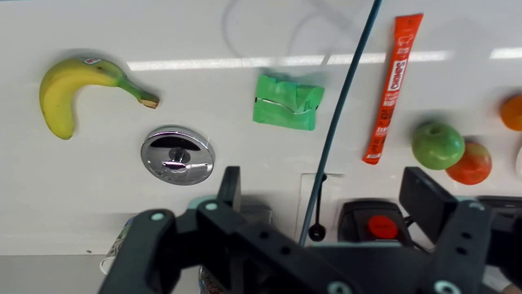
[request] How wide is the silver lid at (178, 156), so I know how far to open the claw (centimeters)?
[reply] Somewhere near 13 cm.
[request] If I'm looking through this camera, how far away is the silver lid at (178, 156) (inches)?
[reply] Depth: 20 in.
